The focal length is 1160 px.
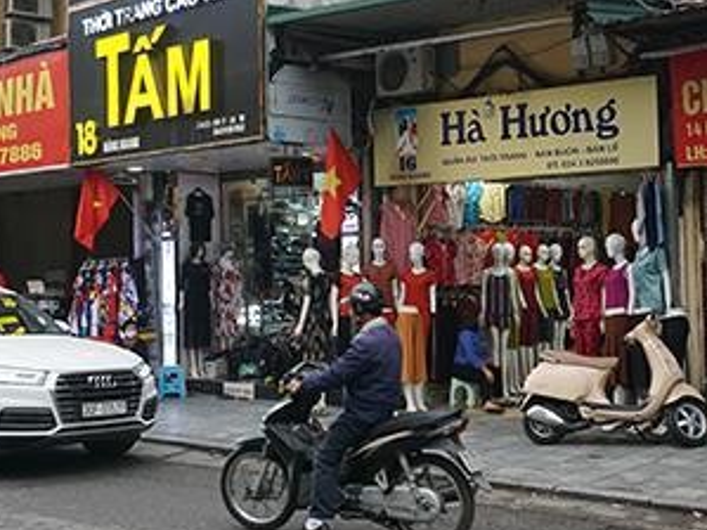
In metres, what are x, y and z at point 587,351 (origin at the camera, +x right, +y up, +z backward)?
(2.53, -0.93, -12.43)

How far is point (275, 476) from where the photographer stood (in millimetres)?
8098

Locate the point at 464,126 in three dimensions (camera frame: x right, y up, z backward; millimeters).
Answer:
(1341, 1664, -13910)

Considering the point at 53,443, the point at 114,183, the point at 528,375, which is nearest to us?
the point at 53,443

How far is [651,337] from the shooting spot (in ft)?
36.6

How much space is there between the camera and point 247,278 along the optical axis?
55.6 ft

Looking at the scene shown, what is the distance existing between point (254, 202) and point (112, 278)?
2.35 m

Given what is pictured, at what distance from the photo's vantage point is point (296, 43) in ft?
46.2

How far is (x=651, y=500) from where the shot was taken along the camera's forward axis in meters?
8.70

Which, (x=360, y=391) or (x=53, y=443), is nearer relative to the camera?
(x=360, y=391)

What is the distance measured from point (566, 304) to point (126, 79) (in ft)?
21.9

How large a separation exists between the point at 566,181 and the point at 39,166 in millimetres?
7989

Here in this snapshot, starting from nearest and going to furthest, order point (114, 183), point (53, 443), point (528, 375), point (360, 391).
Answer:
point (360, 391)
point (53, 443)
point (528, 375)
point (114, 183)

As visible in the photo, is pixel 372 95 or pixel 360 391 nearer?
pixel 360 391

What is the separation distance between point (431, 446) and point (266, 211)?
9889 millimetres

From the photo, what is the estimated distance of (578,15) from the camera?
1145 centimetres

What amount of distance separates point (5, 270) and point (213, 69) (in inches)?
403

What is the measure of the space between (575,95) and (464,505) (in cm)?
668

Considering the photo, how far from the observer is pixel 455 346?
13981 mm

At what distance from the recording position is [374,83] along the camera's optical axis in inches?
591

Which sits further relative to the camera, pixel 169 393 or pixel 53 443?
pixel 169 393

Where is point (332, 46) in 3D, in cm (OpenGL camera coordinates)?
(-25, 269, -1435)

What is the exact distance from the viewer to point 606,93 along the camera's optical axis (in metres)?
12.5
